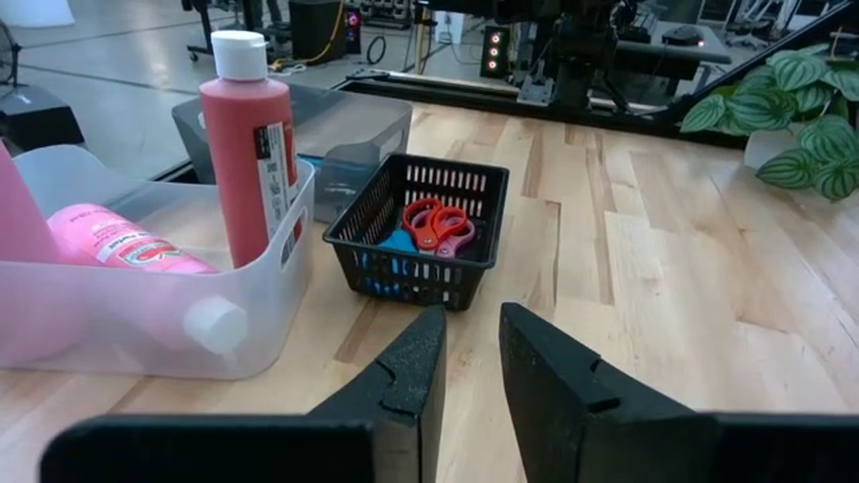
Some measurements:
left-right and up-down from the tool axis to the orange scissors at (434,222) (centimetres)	left 1.0, down 5.4
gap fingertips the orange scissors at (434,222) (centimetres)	27.2
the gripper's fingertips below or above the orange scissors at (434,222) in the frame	below
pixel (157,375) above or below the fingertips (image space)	below
